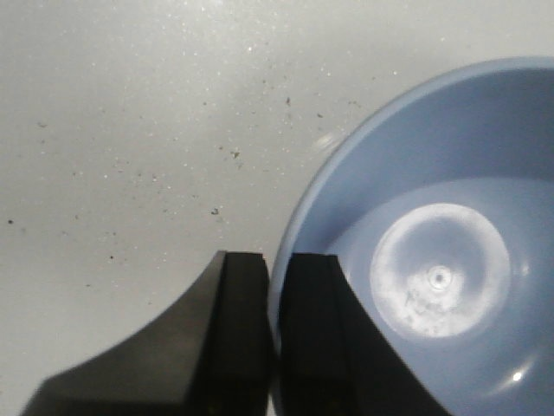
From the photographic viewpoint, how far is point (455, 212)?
159 millimetres

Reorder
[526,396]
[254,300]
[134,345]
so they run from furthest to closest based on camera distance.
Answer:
[526,396], [254,300], [134,345]

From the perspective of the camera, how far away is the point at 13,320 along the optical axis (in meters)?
0.160

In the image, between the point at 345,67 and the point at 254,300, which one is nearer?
the point at 254,300

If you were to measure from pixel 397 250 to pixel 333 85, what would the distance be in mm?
67

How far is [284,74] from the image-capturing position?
0.160 metres

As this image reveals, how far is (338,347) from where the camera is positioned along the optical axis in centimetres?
7.9

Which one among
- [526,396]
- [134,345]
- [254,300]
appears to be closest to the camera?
[134,345]

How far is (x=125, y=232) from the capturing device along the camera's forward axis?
0.160m

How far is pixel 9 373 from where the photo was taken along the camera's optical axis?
16.1cm

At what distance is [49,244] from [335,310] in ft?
0.392

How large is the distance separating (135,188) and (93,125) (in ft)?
0.092

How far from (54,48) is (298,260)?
4.78 inches

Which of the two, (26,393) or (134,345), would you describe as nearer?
(134,345)

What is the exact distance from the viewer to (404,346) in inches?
6.39

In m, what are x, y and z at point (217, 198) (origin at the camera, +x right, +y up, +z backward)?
(-0.023, -0.004, -0.161)

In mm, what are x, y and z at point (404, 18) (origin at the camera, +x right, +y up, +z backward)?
(48, 64, -161)

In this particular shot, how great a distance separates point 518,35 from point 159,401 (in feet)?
0.568

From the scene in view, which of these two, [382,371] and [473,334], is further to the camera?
[473,334]

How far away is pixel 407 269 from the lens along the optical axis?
0.529 feet

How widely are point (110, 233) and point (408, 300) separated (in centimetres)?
11.5

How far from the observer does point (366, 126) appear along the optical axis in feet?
0.390

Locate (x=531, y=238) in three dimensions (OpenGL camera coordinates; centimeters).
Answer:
(9.3, -1.8, -15.7)
